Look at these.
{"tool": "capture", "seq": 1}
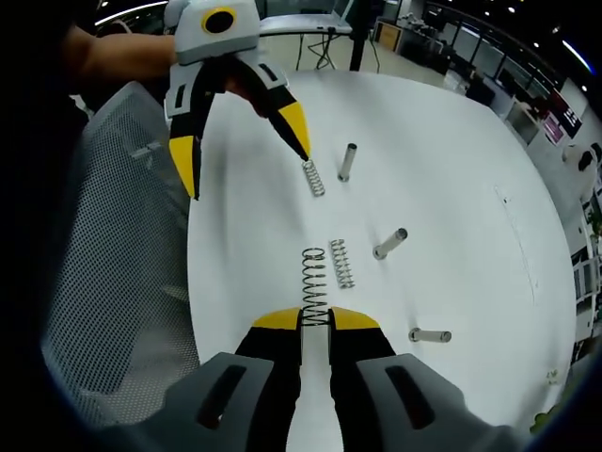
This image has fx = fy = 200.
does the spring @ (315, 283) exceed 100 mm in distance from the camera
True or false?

True.

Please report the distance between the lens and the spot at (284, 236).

222 mm.

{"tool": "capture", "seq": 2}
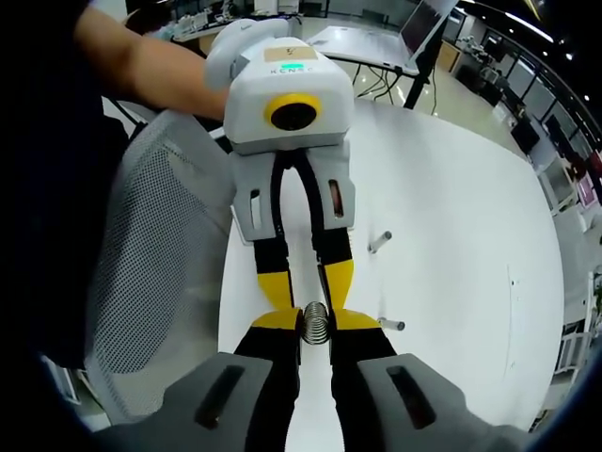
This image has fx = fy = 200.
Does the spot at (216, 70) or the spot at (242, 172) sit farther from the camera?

The spot at (242, 172).

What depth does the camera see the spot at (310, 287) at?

255 mm.

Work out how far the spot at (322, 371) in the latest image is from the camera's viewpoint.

208 mm.

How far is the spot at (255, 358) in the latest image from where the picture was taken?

60 mm.

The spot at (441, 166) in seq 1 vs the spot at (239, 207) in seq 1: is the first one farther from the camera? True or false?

True.

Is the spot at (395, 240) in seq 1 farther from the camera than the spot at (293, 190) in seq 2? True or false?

False.

